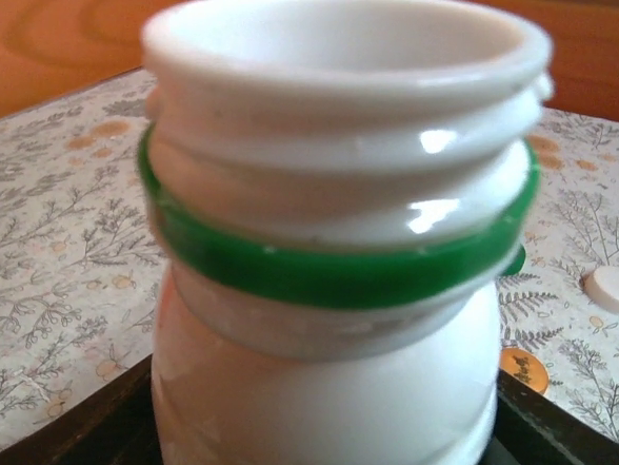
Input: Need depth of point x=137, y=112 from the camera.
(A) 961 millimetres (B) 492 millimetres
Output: (B) 492 millimetres
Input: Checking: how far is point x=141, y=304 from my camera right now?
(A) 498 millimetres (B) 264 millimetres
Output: (B) 264 millimetres
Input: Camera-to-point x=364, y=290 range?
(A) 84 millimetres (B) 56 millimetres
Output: (B) 56 millimetres
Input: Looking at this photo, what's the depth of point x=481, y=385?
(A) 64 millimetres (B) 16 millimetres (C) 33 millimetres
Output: (A) 64 millimetres
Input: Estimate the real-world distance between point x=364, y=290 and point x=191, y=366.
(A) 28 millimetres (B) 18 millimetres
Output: (A) 28 millimetres
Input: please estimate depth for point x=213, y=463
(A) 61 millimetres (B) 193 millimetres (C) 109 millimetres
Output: (A) 61 millimetres
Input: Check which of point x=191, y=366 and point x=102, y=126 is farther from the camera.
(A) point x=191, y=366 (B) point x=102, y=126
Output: (B) point x=102, y=126
